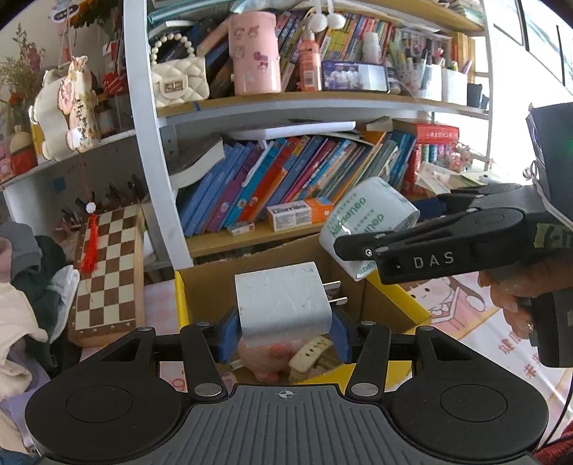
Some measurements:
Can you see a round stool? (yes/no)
no

How far back from the lens is the point at <174, 412>? Roughly is fine.
2 inches

the point at <308, 102> vs the open yellow box at <398, 300>, which is further away
the point at <308, 102>

Is the gap between the camera and the point at <66, 337> smaller than 8 inches? (yes/no)
no

